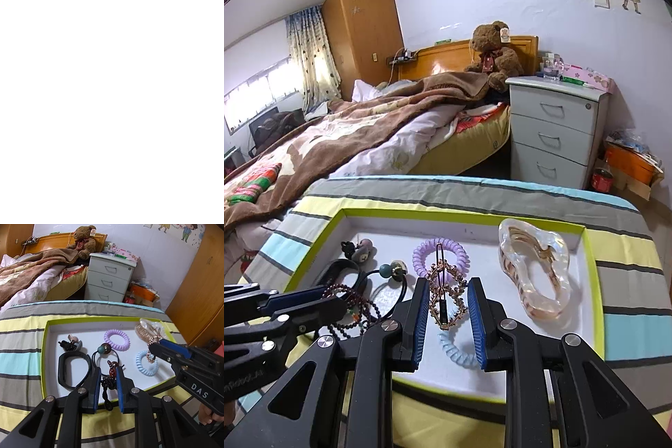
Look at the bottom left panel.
Depth reading at the shallow tray located at (44, 358), in millimetres? Digits only.
133
Depth reading at the black wristband located at (68, 370), in millimetres? Digits only.
152
Depth reading at point (50, 329), in millimetres? Digits only.
182
Depth reading at point (18, 320), in millimetres? Digits only.
185
Depth reading at point (78, 406), in millimetres? Digits only.
57
